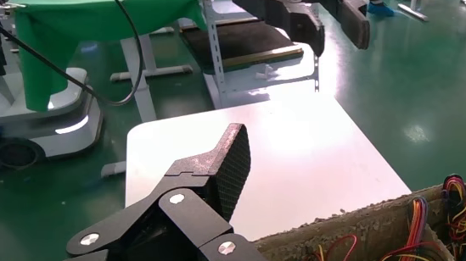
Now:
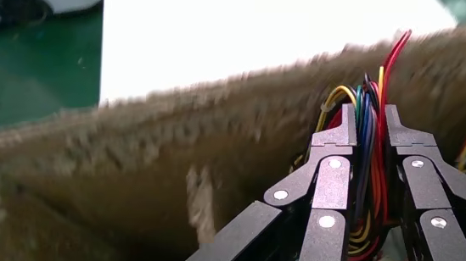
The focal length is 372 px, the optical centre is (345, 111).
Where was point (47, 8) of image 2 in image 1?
[39, 154]
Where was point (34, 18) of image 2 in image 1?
[24, 163]
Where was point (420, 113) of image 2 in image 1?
[357, 248]
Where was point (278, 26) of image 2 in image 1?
[263, 180]
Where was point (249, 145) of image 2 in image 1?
out of view
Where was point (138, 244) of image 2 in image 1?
out of view
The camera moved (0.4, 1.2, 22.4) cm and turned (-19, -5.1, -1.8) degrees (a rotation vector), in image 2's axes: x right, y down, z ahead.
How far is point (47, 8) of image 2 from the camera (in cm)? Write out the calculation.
In image 1: (39, 154)
Lens distortion: small
With the camera's turn undone = (39, 154) rotated by (19, 5.1, 1.8) degrees = (86, 22)
Disparity in x = 86 - 47 = 39 px
Pixels from centre = 86 - 345 = -259 px
Depth = (focal length * move right - pixels from centre * move ahead) / disparity = (372 * 0.4 - (-259) * 22.4) / 39 = (148.8 - (-5801.6)) / 39 = 5950.4 / 39 = 152.6 cm
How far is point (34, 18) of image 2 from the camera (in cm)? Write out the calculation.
In image 1: (24, 163)
Lens distortion: small
With the camera's turn undone = (24, 163) rotated by (19, 5.1, 1.8) degrees = (75, 30)
Disparity in x = 75 - 34 = 41 px
Pixels from centre = 75 - 345 = -270 px
Depth = (focal length * move right - pixels from centre * move ahead) / disparity = (372 * 0.4 - (-270) * 22.4) / 41 = (148.8 - (-6048)) / 41 = 6196.8 / 41 = 151.1 cm
